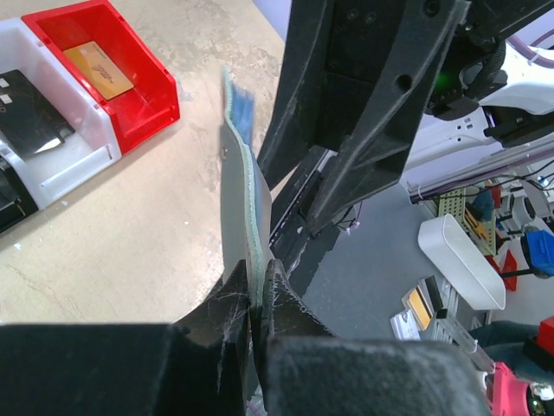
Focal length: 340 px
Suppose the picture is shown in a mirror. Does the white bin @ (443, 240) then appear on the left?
yes
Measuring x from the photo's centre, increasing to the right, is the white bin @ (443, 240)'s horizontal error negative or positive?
positive
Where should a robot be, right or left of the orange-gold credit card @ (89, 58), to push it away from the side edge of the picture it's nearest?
left
